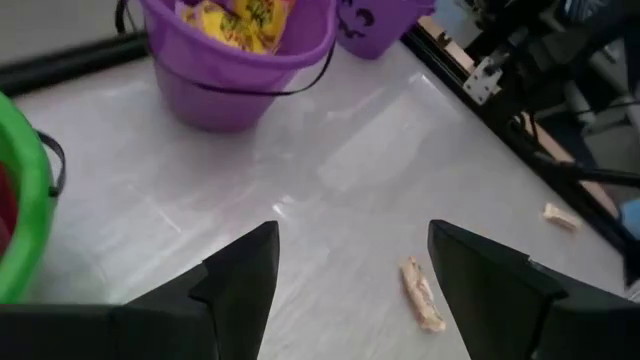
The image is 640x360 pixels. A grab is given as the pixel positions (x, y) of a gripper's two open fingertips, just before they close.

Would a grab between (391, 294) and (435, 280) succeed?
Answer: Yes

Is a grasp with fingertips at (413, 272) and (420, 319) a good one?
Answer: No

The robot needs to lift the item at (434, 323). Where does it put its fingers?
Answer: [[398, 299], [432, 287]]

